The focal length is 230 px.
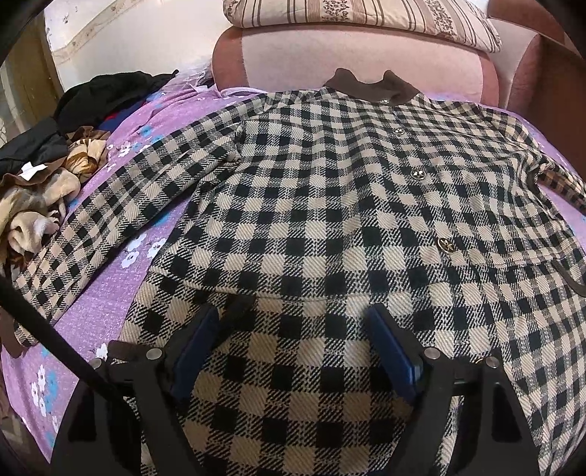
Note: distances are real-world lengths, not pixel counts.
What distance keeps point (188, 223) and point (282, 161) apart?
0.108 metres

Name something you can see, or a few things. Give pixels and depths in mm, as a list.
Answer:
- checked coat [332, 205]: 168 mm

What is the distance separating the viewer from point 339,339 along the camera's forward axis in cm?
9.9

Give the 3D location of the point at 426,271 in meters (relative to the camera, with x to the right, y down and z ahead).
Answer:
(0.075, 0.019, 0.113)

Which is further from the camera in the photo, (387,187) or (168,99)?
(168,99)

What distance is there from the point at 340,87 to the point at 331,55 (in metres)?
0.170

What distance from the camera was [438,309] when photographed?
0.098m

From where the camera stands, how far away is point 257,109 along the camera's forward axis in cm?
29.2

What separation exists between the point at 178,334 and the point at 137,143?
424 mm

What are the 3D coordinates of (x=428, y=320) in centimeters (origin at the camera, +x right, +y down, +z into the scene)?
(6.8, 4.1, 9.5)

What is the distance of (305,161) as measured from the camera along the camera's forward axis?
21.5 cm

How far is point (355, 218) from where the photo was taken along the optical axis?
148 mm

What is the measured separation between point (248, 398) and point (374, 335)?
6.7 centimetres

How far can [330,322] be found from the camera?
10.7 centimetres

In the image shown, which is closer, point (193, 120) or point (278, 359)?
point (278, 359)

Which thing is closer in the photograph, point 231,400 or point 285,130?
point 231,400

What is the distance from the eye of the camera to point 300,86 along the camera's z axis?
0.443m

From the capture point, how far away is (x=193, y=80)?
1.504ft
